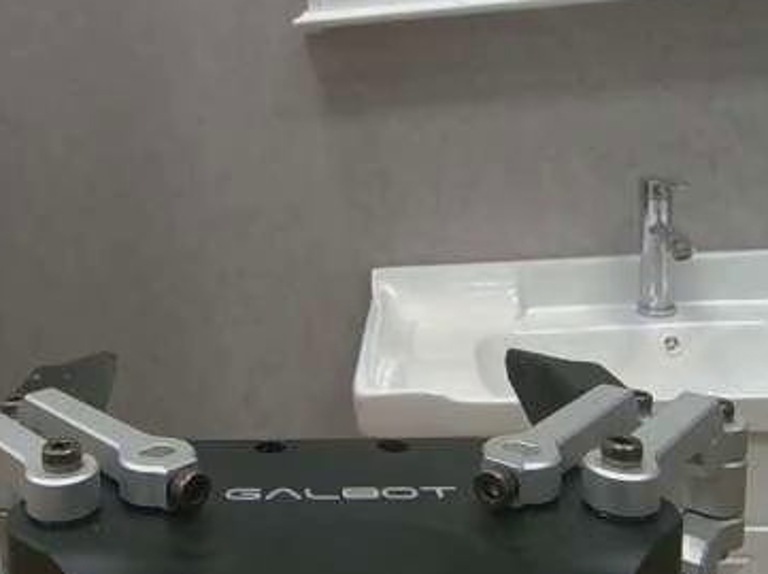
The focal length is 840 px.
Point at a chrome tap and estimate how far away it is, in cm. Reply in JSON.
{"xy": [664, 243], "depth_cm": 113.5}
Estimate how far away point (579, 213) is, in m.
1.23
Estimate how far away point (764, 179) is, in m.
1.19
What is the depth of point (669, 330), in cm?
111.1
